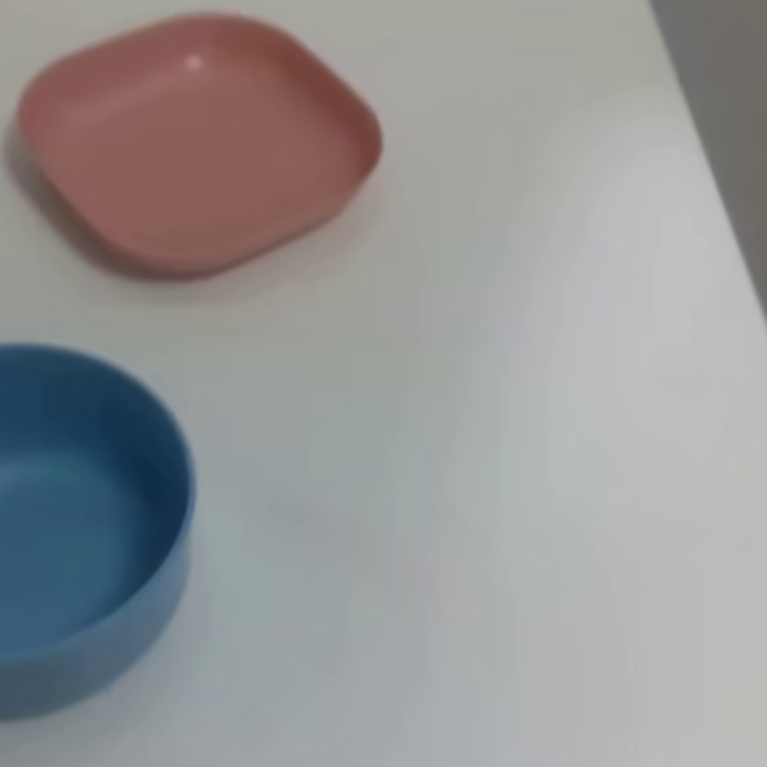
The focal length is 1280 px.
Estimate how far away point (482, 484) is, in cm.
44.7
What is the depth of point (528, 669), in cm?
40.2
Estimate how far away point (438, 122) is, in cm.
57.7
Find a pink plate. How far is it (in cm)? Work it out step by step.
Location: (198, 137)
Edges: (66, 196), (337, 76)
Apparent size = √((337 − 66)² + (196 − 76)²) = 296 px
Actual size ≈ 13.3 cm
Distance from the camera = focal length × actual size / apparent size = 1280 × 13.3 / 296 = 57.5 cm
